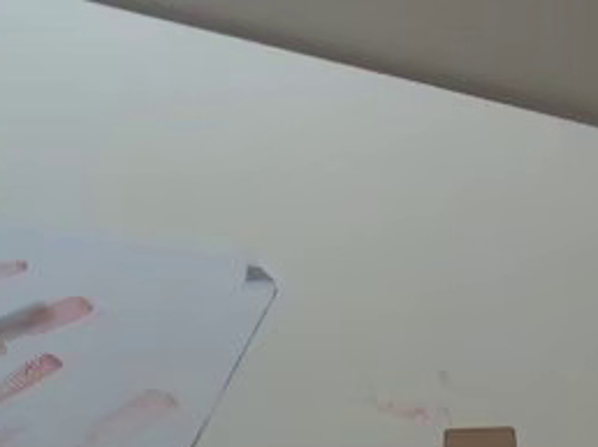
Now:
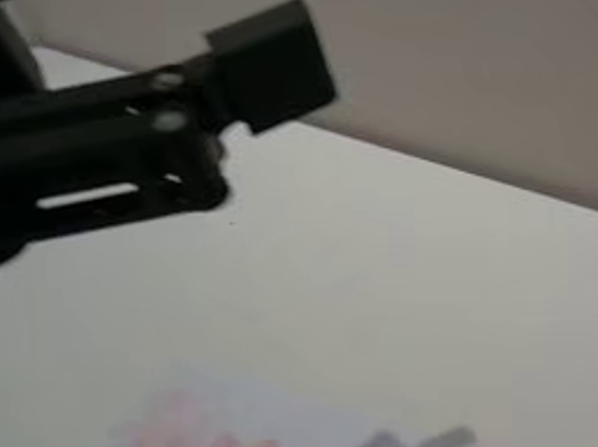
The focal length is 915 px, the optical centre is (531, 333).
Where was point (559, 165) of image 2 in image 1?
out of view
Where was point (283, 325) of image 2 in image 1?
out of view
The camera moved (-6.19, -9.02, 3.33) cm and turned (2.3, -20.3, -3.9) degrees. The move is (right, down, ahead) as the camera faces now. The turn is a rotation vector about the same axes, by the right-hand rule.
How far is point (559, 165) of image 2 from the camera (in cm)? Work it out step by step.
Match in image 1: out of view, so can't triangulate
Estimated depth ≈ 49.7 cm
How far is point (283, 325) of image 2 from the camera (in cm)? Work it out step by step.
Match in image 1: out of view, so can't triangulate
Estimated depth ≈ 43.5 cm
